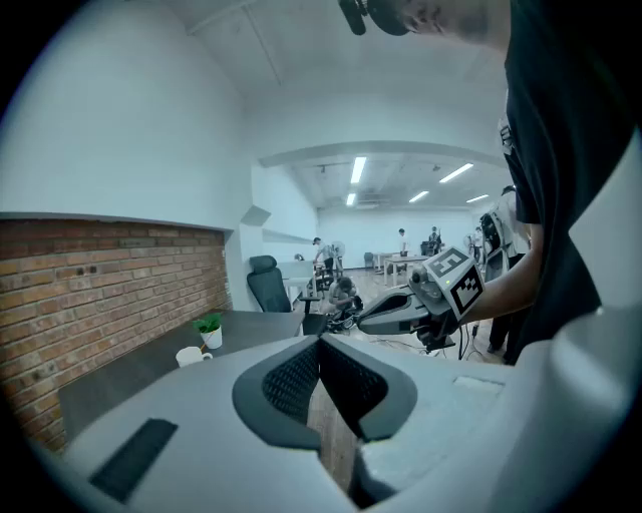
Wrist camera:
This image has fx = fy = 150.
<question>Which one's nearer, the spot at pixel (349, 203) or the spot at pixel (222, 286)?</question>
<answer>the spot at pixel (222, 286)</answer>
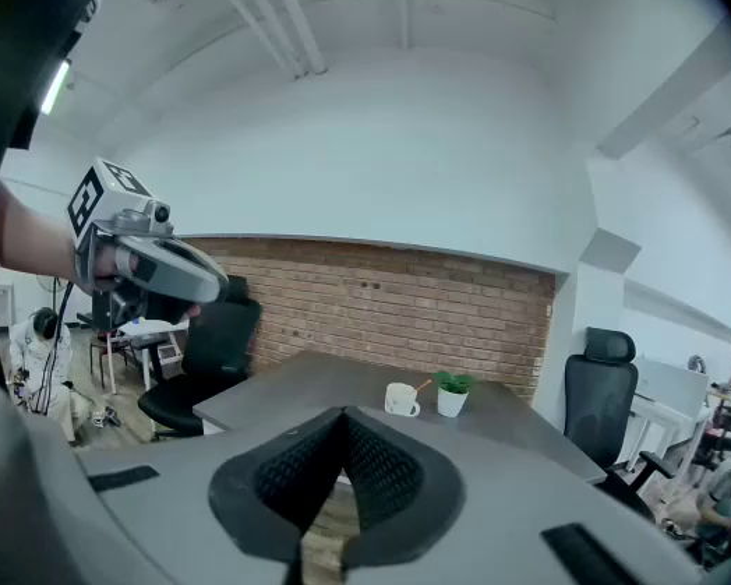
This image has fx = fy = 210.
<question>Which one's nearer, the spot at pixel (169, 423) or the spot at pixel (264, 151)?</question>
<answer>the spot at pixel (169, 423)</answer>
